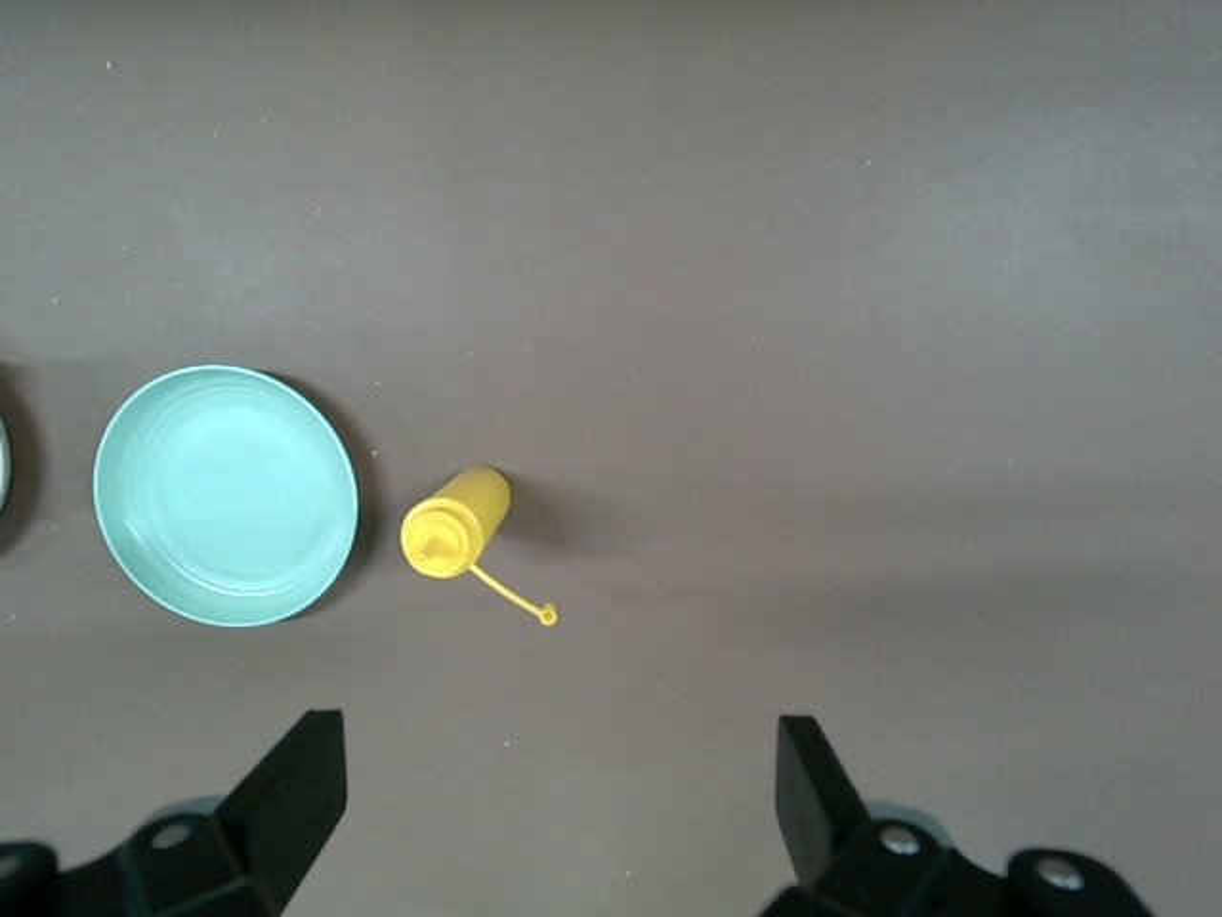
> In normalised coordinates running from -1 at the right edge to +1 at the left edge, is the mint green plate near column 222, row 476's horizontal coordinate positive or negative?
Positive
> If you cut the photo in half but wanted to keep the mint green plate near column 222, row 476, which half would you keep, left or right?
Left
